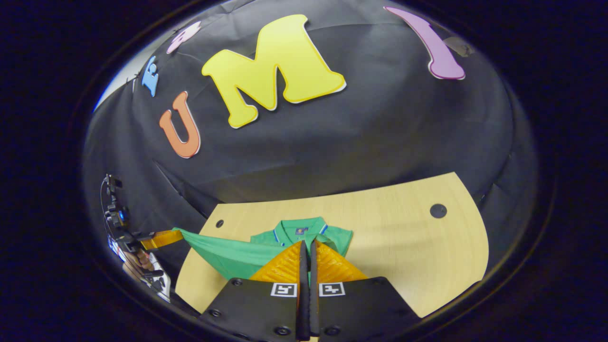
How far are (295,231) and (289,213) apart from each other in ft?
0.31

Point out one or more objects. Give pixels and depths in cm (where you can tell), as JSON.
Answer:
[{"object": "table", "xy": [403, 247], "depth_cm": 27.6}, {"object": "collar", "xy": [299, 230], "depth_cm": 44.6}, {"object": "shirt", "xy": [228, 254]}]

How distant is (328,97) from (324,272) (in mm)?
350

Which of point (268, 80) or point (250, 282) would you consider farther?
point (268, 80)

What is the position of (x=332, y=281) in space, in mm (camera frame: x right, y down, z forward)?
(17, 74, 71)

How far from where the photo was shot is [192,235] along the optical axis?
0.636ft

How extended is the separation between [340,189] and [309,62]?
43.2 centimetres

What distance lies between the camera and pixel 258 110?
14.01 inches

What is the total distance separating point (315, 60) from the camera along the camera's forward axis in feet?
0.79

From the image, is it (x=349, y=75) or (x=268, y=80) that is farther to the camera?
(x=268, y=80)

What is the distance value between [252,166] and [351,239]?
1.304 ft

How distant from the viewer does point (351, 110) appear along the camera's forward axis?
1.007ft

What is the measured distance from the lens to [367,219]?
1.290 feet

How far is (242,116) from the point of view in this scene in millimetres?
375

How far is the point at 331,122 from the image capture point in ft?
1.11

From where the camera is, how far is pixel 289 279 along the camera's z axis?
0.242 feet

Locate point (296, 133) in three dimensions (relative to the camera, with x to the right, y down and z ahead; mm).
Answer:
(-23, -122, 378)

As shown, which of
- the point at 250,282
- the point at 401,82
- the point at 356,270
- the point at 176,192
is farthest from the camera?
the point at 176,192
